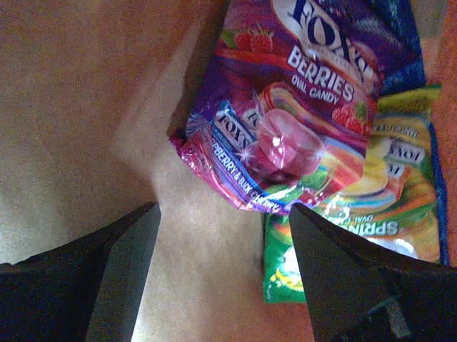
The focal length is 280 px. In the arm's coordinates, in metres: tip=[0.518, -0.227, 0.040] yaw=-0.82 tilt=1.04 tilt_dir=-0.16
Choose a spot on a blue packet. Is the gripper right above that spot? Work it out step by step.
Blue packet: pixel (401, 25)
Going straight down, the gripper lands at: (183, 196)
Gap right in the image ≈ 0.129 m
Gap up in the image ≈ 0.103 m
Image right, in the arm's axes = (cos(yaw), sin(yaw)) = (cos(-0.82), sin(-0.82)) = (0.682, -0.731)
Image up, in the arm's axes = (-sin(yaw), cos(yaw)) = (0.731, 0.682)
Move = gap right · image right + gap up · image up = 0.129 · (0.682, -0.731) + 0.103 · (0.731, 0.682) = (0.163, -0.024) m
Goal = tip + move = (0.518, -0.227) + (0.163, -0.024) = (0.681, -0.251) m
Distance to move = √(0.163² + (-0.024)²) = 0.165 m
Lined up (within 0.02 m)? 0.165 ≥ 0.02, so no
